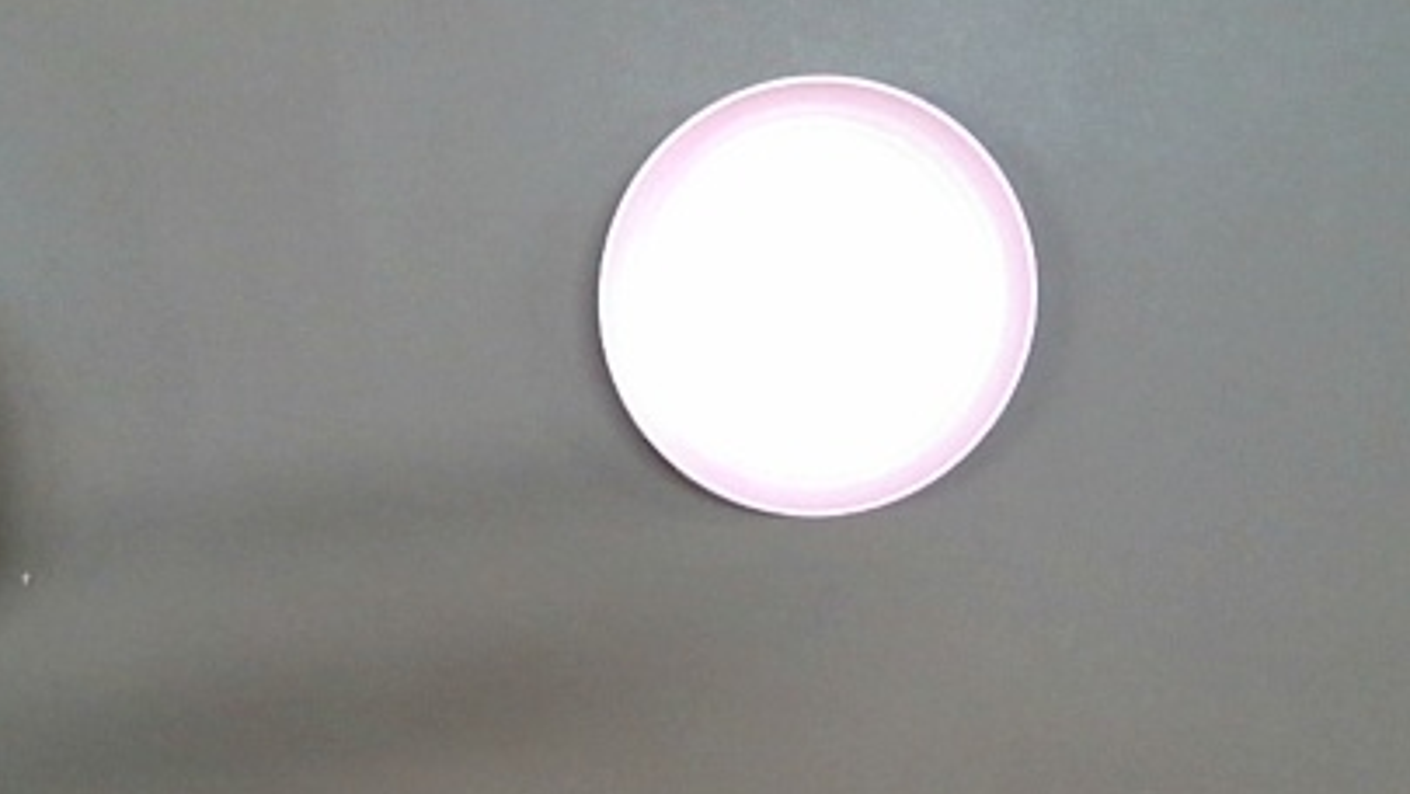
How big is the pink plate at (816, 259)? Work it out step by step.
Real span ≈ 19.6 cm
Edge pixels: (818, 78), (818, 513)
Apparent span = 513 - 78 = 435 px
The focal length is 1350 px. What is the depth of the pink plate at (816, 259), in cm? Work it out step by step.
Distance from the camera = focal length × real span / apparent span = 1350 × 19.6 / 435 = 60.8 cm
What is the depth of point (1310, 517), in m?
0.641
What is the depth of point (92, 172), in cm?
63.2
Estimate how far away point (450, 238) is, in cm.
63.2
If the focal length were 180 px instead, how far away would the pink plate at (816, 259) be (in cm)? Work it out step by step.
Distance from the camera = focal length × real span / apparent span = 180 × 19.6 / 435 = 8.1 cm
